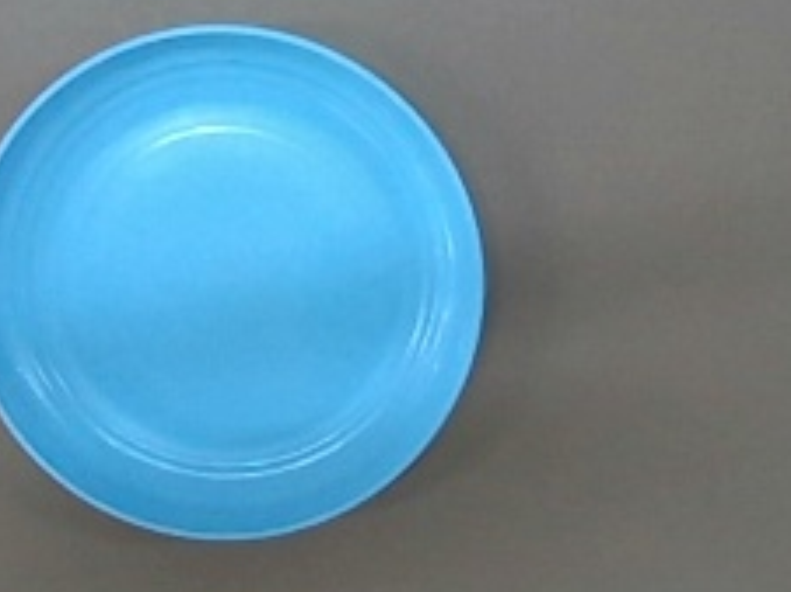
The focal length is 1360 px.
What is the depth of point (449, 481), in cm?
54.3
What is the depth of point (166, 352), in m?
0.534
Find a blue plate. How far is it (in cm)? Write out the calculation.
Pixel: (218, 271)
Opposite edges: (222, 29), (222, 537)
Span in pixels = 537 − 29 = 508 px
Physical span ≈ 19.5 cm
Depth = focal length × physical span / span in pixels = 1360 × 19.5 / 508 = 52.2 cm
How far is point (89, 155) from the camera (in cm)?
52.4
